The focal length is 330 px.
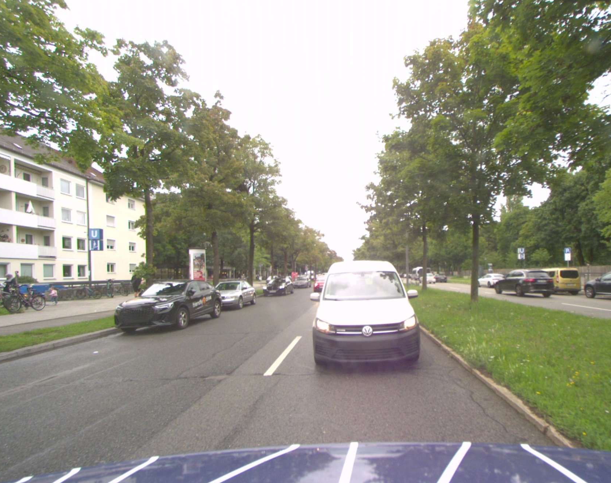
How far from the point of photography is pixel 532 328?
712 centimetres

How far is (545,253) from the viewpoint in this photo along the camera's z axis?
1935 inches

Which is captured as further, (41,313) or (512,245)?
(512,245)

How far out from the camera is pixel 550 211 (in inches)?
2040

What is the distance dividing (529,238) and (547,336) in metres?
68.3

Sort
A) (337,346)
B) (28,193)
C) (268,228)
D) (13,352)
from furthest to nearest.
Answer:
(28,193)
(268,228)
(13,352)
(337,346)

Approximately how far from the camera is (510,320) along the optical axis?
844 centimetres

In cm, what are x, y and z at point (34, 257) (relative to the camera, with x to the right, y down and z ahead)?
(-2455, 180, 3504)

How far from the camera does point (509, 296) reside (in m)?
19.3

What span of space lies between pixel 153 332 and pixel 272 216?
15.9m

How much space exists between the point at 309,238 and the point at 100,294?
99.2ft

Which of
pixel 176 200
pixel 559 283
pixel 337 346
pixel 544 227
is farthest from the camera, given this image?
pixel 544 227

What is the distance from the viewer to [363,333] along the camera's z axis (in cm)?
477

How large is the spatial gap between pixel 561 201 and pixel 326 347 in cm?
6266

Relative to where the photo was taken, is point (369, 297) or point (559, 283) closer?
point (369, 297)

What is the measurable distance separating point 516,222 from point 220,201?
70.9m

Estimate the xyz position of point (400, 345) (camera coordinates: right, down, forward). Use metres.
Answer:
(1.41, 1.52, 4.63)

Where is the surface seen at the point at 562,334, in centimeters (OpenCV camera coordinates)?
(576, 206, 653)

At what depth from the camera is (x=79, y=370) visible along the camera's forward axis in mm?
7054

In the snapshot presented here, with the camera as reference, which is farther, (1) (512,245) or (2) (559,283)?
(1) (512,245)

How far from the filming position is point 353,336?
4.72 m

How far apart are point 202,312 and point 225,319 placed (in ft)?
6.10

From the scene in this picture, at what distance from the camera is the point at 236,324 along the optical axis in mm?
12001
